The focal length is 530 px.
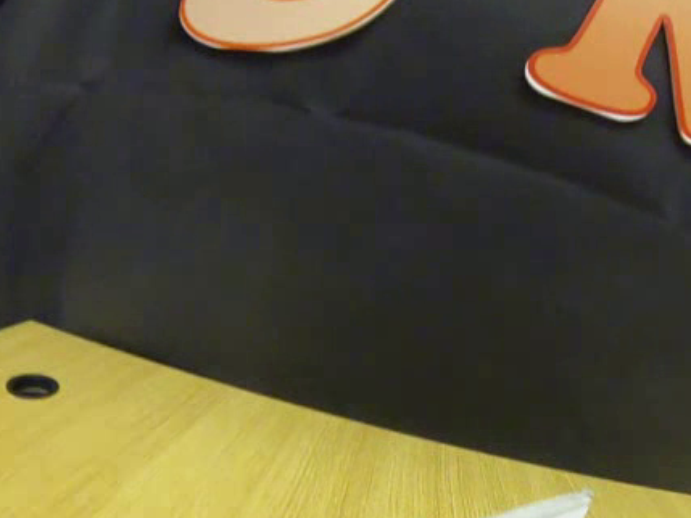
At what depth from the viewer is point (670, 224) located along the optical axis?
0.43m

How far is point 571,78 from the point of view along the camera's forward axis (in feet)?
1.43

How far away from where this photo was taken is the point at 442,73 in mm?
470

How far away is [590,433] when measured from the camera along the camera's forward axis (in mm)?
467

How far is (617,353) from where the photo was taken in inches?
17.87

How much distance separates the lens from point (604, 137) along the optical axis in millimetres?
437

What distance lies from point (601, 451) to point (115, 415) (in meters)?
0.50

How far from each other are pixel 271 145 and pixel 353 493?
37.9 centimetres

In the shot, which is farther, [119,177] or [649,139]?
[119,177]

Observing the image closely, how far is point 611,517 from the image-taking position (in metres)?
0.38

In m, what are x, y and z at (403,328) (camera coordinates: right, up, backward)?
(0.057, -0.078, -0.502)

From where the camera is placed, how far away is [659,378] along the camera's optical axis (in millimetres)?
445

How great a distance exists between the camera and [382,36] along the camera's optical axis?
1.576 ft

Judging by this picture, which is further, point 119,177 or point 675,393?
point 119,177

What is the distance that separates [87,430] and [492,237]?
414 mm

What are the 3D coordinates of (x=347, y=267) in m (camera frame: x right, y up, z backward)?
(0.001, -0.010, -0.508)

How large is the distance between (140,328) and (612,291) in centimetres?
51.5

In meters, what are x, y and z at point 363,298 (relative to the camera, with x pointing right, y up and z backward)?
(0.017, -0.044, -0.508)

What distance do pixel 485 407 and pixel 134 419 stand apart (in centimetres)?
35.0

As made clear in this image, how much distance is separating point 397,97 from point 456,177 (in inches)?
4.32
